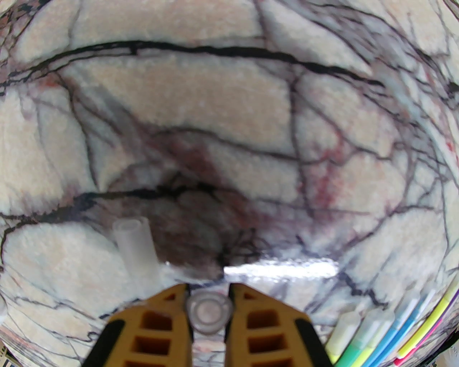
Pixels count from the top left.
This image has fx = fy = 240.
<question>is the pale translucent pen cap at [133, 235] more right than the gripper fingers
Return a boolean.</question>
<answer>false</answer>
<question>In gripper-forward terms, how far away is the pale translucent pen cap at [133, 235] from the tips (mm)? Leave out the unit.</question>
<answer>15</answer>
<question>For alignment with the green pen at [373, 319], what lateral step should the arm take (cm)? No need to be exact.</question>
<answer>right by 12</answer>
